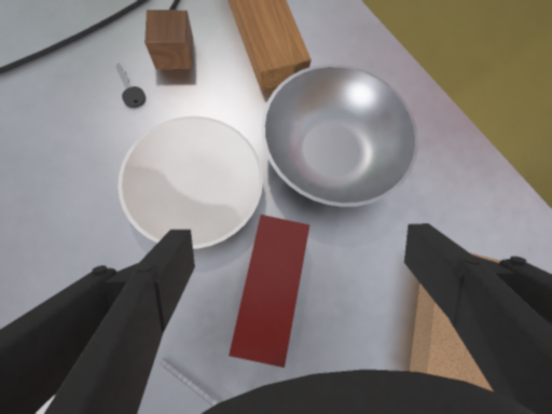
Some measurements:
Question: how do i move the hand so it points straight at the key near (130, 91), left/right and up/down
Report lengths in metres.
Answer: left: 0.153 metres / up: 0.072 metres

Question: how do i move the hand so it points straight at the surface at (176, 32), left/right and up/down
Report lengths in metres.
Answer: left: 0.103 metres / up: 0.123 metres

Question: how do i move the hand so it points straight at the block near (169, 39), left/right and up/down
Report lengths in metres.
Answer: left: 0.108 metres / up: 0.117 metres

